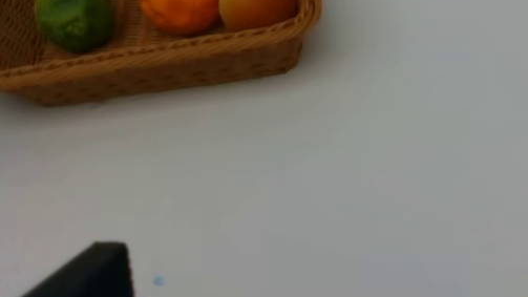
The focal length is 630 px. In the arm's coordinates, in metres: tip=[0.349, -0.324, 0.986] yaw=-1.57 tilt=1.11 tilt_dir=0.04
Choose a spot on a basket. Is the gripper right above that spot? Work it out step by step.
Basket: pixel (143, 60)
Where the gripper would land: below the image
Error right in the image ≈ -0.170 m
Error up in the image ≈ 0.294 m
Image right, in the arm's axes = (cos(yaw), sin(yaw)) = (cos(-1.57), sin(-1.57)) = (0.001, -1.000)
Image up, in the arm's axes = (-sin(yaw), cos(yaw)) = (1.000, 0.001)
Move = error right · image right + error up · image up = -0.170 · (0.001, -1.000) + 0.294 · (1.000, 0.001) = (0.294, 0.170) m
Target = tip + move = (0.349, -0.324) + (0.294, 0.170) = (0.643, -0.154) m
Distance to move = √(0.294² + 0.170²) = 0.340 m
Lined up (within 0.02 m)? 0.340 ≥ 0.02, so no
